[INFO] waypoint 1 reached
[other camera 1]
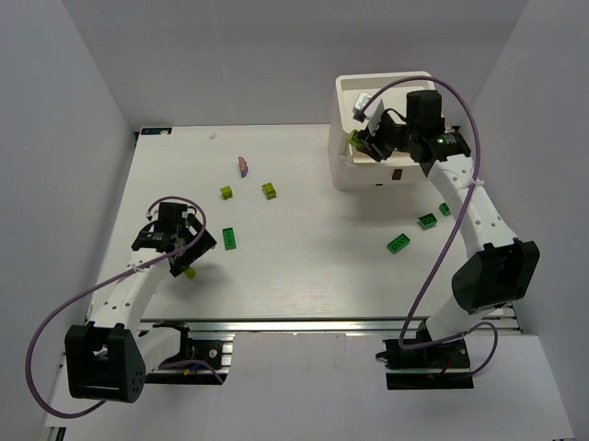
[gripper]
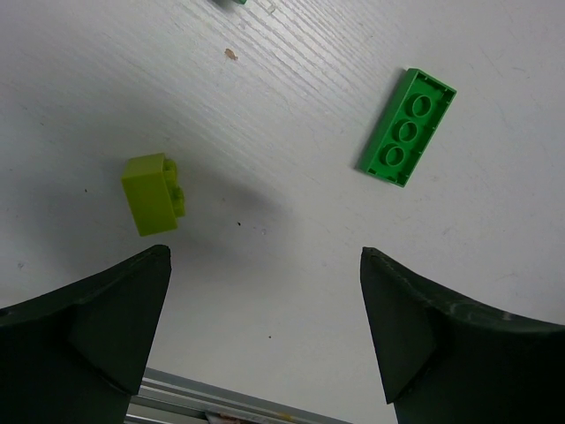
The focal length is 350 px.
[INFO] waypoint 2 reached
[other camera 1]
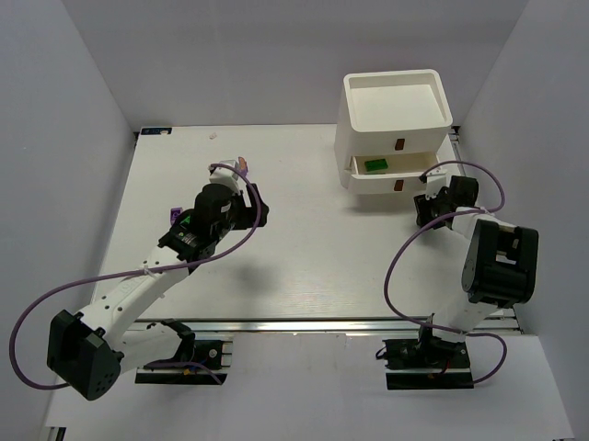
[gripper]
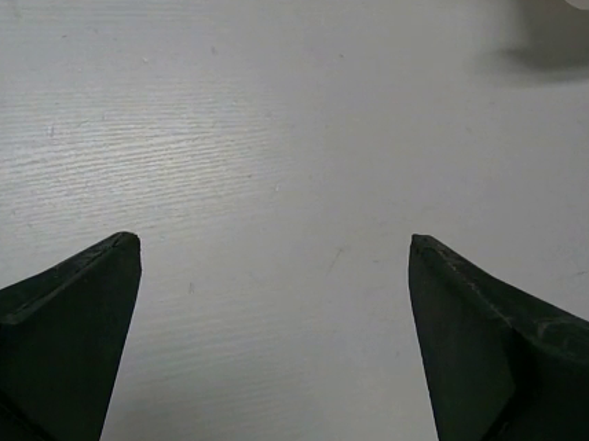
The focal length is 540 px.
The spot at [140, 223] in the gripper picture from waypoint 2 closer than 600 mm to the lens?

yes

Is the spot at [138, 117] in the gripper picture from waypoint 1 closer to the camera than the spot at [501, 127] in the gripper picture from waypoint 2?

yes

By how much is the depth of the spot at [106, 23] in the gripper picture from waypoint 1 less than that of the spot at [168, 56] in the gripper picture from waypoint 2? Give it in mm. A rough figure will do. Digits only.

176

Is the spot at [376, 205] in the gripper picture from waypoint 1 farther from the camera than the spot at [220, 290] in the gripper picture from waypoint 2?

no

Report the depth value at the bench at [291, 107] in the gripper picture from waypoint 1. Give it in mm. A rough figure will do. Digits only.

194

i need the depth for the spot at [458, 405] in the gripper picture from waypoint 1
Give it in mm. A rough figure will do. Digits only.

72

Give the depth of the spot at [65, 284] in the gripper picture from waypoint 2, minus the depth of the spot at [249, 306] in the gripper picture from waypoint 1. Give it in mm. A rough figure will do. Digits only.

-143

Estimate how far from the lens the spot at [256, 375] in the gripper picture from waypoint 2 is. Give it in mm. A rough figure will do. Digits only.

332

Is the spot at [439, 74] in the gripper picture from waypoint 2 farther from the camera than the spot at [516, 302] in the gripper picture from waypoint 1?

yes

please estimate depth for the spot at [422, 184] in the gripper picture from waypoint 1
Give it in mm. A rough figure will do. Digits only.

238

